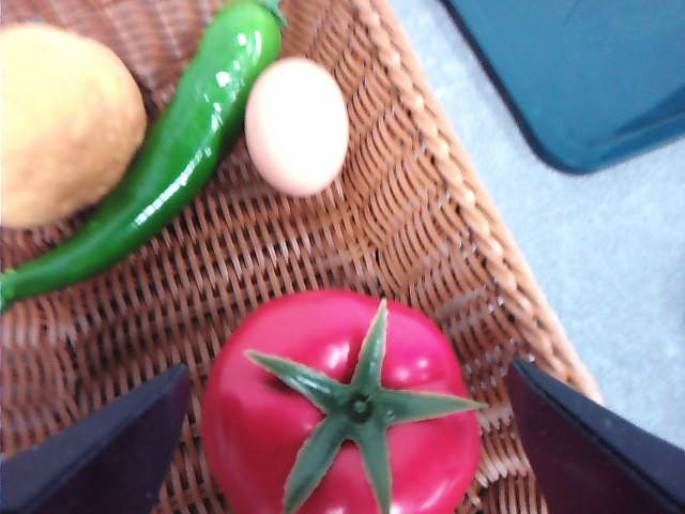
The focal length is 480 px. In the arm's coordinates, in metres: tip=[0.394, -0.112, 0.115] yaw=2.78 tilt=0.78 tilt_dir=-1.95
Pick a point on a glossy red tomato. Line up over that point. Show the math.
Glossy red tomato: pixel (343, 411)
Going straight down, the gripper lands at: (354, 378)
Offset right in the image: about -0.003 m
Offset up in the image: about -0.007 m
Image right, in the arm's axes = (cos(yaw), sin(yaw)) = (cos(2.78), sin(2.78)) = (-0.935, 0.354)
Image up, in the arm's axes = (-sin(yaw), cos(yaw)) = (-0.354, -0.935)
Move = offset right * image right + offset up * image up = -0.003 * (-0.935, 0.354) + (-0.007) * (-0.354, -0.935) = (0.005, 0.005) m
New position = tip + move = (0.394, -0.112) + (0.005, 0.005) = (0.399, -0.107) m
Distance to move = sqrt(0.005^2 + 0.005^2) = 0.007 m
Lined up to begin with (within 0.02 m)? 0.007 < 0.02, so yes
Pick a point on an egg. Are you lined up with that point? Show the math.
Egg: pixel (297, 125)
Going straight down, the gripper lands at: (354, 378)
Offset right in the image: about -0.022 m
Offset up in the image: about 0.106 m
Image right, in the arm's axes = (cos(yaw), sin(yaw)) = (cos(2.78), sin(2.78)) = (-0.935, 0.354)
Image up, in the arm's axes = (-sin(yaw), cos(yaw)) = (-0.354, -0.935)
Move = offset right * image right + offset up * image up = -0.022 * (-0.935, 0.354) + 0.106 * (-0.354, -0.935) = (-0.017, -0.107) m
New position = tip + move = (0.394, -0.112) + (-0.017, -0.107) = (0.377, -0.219) m
Distance to move = sqrt((-0.017)^2 + (-0.107)^2) = 0.108 m
Lined up (within 0.02 m)? 0.108 >= 0.02, so no
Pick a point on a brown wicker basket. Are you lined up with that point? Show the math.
Brown wicker basket: pixel (429, 214)
Going straight down, the gripper lands at: (354, 378)
Offset right in the image: about 0.030 m
Offset up in the image: about 0.068 m
Image right, in the arm's axes = (cos(yaw), sin(yaw)) = (cos(2.78), sin(2.78)) = (-0.935, 0.354)
Image up, in the arm's axes = (-sin(yaw), cos(yaw)) = (-0.354, -0.935)
Move = offset right * image right + offset up * image up = 0.030 * (-0.935, 0.354) + 0.068 * (-0.354, -0.935) = (-0.052, -0.053) m
New position = tip + move = (0.394, -0.112) + (-0.052, -0.053) = (0.342, -0.165) m
Distance to move = sqrt((-0.052)^2 + (-0.053)^2) = 0.074 m
Lined up (within 0.02 m)? 0.074 >= 0.02, so no
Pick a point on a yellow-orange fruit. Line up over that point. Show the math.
Yellow-orange fruit: pixel (63, 123)
Going straight down, the gripper lands at: (354, 378)
Offset right in the image: about -0.098 m
Offset up in the image: about 0.086 m
Image right, in the arm's axes = (cos(yaw), sin(yaw)) = (cos(2.78), sin(2.78)) = (-0.935, 0.354)
Image up, in the arm's axes = (-sin(yaw), cos(yaw)) = (-0.354, -0.935)
Move = offset right * image right + offset up * image up = -0.098 * (-0.935, 0.354) + 0.086 * (-0.354, -0.935) = (0.061, -0.115) m
New position = tip + move = (0.394, -0.112) + (0.061, -0.115) = (0.455, -0.227) m
Distance to move = sqrt(0.061^2 + (-0.115)^2) = 0.130 m
Lined up to begin with (within 0.02 m)? 0.130 >= 0.02, so no
